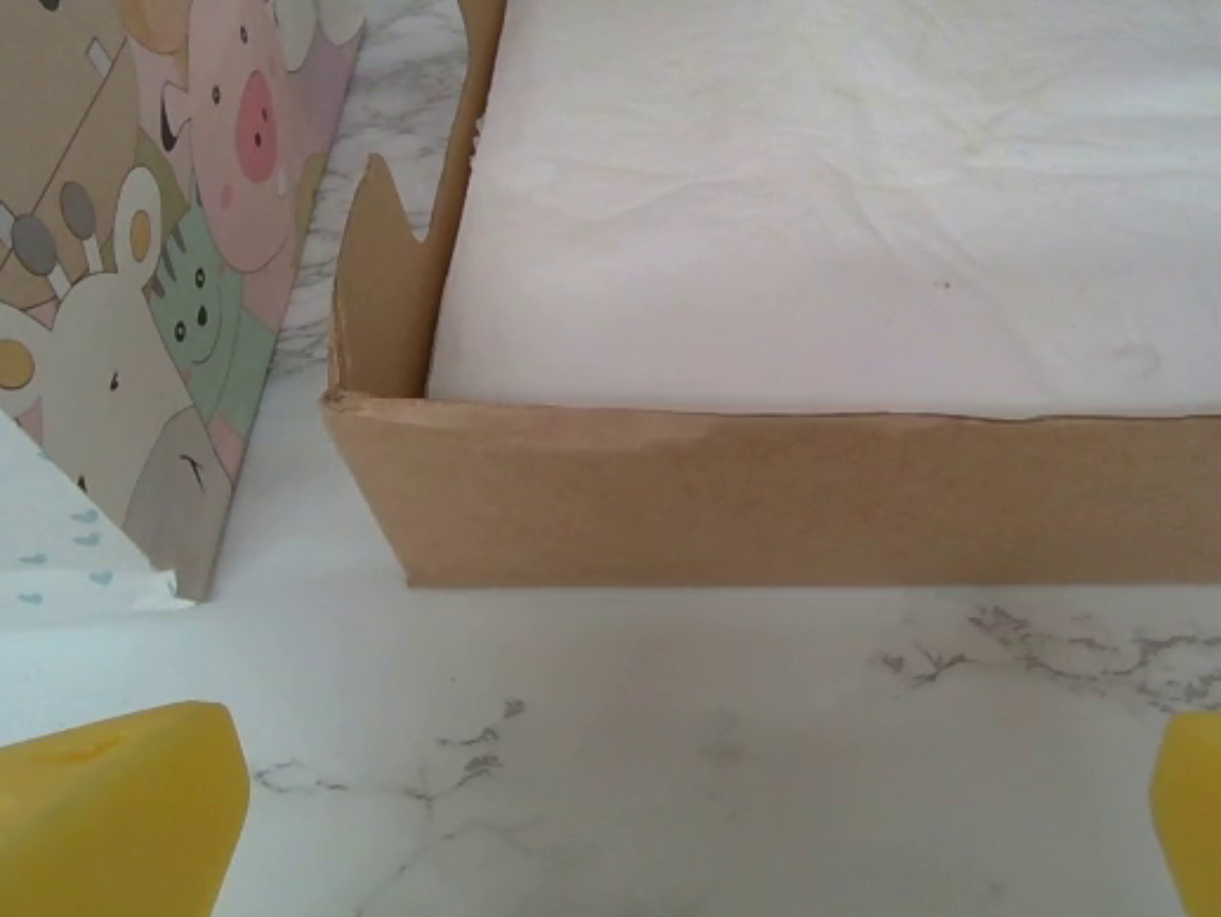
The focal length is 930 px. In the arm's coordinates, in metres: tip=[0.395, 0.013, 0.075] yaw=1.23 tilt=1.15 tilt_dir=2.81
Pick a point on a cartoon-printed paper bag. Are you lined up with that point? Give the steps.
Cartoon-printed paper bag: at (152, 22)
Spot straight below the gripper: (706, 903)
Gap right in the image: about -0.099 m
Gap up in the image: about 0.124 m
Image right, in the arm's axes = (cos(yaw), sin(yaw)) = (cos(1.23), sin(1.23)) = (0.334, 0.942)
Image up, in the arm's axes = (-sin(yaw), cos(yaw)) = (-0.942, 0.334)
Move = gap right * image right + gap up * image up = -0.099 * (0.334, 0.942) + 0.124 * (-0.942, 0.334) = (-0.150, -0.052) m
New position = tip + move = (0.395, 0.013) + (-0.150, -0.052) = (0.245, -0.039) m
Length of the move = sqrt((-0.150)^2 + (-0.052)^2) = 0.159 m
Lined up (within 0.02 m)? 0.159 >= 0.02, so no
